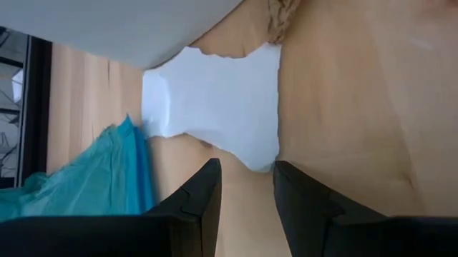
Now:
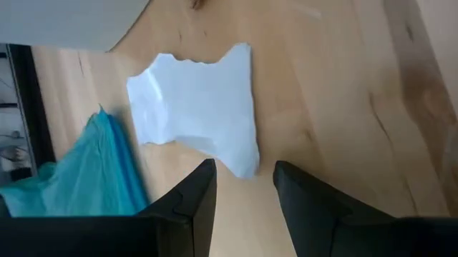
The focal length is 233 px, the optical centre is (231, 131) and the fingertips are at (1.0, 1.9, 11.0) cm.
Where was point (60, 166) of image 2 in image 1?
[54, 179]
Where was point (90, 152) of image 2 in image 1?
[99, 165]
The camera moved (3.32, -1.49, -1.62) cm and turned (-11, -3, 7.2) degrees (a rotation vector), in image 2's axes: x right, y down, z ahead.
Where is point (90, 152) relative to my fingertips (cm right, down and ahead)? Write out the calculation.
Same point in image 1: (99, 165)
Lens distortion: small
Without the rotation = (99, 165) rotated by (11, 3, -7.2) degrees = (119, 135)
Shift in x = 119 - 90 = 29 px
Pixels from centre = 119 - 231 = -112 px
Depth = (focal length * move right - pixels from centre * move ahead) / shift = (233 * 3.32 - (-112) * (-1.62)) / 29 = (773.56 - 181.44) / 29 = 592.12 / 29 = 20.4 cm
Right of the camera = (x - centre x) * depth / focal length = (90 - 231) * 20.4 / 233 = -12.3 cm
Down from the camera = (y - centre y) * depth / focal length = (152 - 131) * 20.4 / 233 = 1.8 cm
Offset = (right, down, depth) - fingertips = (-12.3, 1.8, 20.4) - (1.0, 1.9, 11.0) = (-13.3, -0.1, 9.4) cm
Between the fingers? no
